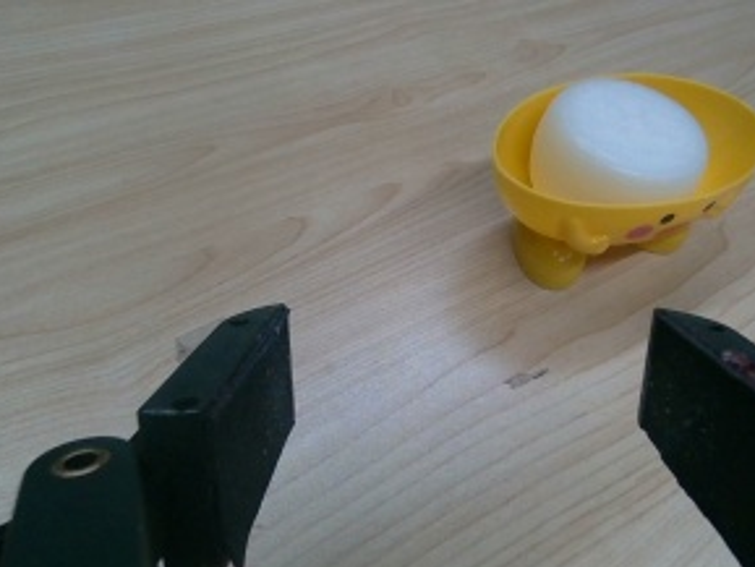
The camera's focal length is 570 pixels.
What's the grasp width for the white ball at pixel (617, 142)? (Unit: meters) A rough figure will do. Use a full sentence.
Edge to edge, the white ball at pixel (617, 142) spans 0.07 m.
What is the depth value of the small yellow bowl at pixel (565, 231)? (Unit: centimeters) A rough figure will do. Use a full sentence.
The range from the camera to the small yellow bowl at pixel (565, 231) is 21 cm.
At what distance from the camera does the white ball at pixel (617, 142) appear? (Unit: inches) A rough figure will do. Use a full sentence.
From where the picture was taken, the white ball at pixel (617, 142) is about 8 in away.
